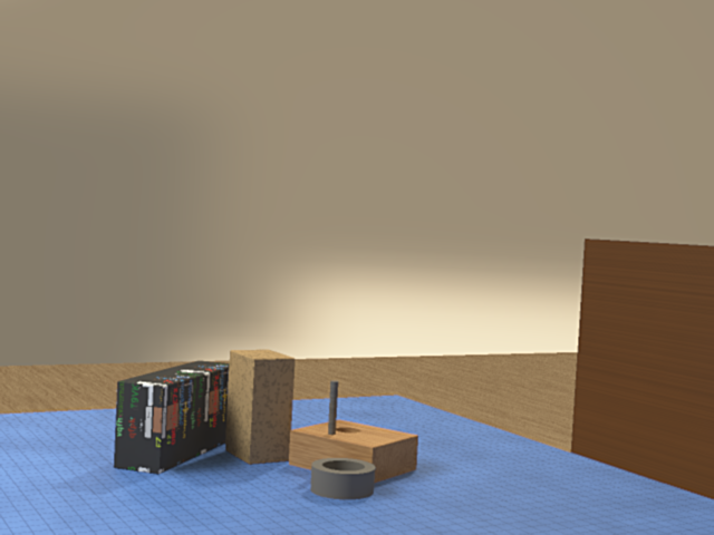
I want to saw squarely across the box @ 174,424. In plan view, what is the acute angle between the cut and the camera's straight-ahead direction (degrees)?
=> ~73 degrees.
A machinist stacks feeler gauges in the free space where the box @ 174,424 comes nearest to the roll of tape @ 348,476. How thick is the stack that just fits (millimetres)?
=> ~115 millimetres.
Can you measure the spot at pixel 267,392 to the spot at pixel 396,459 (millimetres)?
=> ~117 millimetres.
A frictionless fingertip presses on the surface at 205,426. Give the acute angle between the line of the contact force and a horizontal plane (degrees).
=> ~0 degrees.
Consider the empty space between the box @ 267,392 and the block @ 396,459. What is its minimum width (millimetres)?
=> ~6 millimetres.
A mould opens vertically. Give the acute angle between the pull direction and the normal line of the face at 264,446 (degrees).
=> ~90 degrees.
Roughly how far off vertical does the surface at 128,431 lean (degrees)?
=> ~0 degrees.
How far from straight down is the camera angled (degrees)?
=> ~87 degrees.
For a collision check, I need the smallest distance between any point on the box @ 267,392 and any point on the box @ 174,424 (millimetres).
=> ~10 millimetres.
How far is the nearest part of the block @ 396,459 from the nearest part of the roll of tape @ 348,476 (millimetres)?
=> ~7 millimetres.
